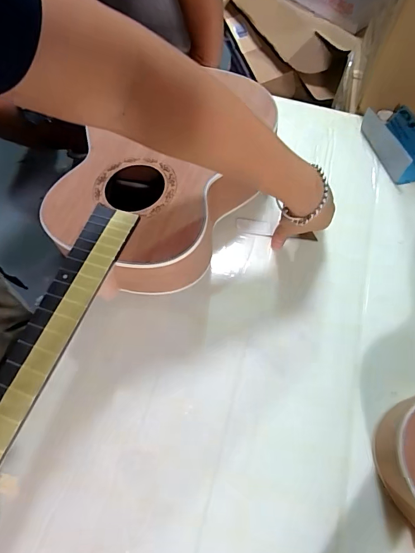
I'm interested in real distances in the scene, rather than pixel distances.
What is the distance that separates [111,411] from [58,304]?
132 mm

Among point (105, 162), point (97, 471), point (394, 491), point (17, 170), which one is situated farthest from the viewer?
point (17, 170)

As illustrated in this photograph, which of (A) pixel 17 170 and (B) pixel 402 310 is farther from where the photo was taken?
(A) pixel 17 170

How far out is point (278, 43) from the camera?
0.790 meters

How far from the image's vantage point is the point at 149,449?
385mm

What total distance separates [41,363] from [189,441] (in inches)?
6.48

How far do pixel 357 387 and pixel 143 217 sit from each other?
11.10 inches

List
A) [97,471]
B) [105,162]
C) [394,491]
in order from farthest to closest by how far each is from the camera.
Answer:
1. [105,162]
2. [97,471]
3. [394,491]

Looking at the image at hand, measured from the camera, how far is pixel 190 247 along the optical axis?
361 mm

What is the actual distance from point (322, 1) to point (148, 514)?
922mm

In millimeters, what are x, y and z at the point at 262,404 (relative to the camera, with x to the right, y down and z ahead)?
(56, 129, 394)

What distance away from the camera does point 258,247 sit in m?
0.474

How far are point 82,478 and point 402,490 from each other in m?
0.286

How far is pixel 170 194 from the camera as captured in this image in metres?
0.394

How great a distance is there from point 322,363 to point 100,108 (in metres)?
0.329

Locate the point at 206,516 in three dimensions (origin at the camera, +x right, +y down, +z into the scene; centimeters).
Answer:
(0.0, 21.8, 36.2)

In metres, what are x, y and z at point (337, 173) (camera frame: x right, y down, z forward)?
(0.185, -0.147, 0.534)

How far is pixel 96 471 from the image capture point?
1.240 ft

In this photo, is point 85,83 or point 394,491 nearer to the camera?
point 85,83

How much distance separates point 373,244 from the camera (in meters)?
0.477

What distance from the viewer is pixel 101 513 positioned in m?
0.365

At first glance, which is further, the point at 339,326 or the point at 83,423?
the point at 339,326

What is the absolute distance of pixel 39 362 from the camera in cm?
31.6
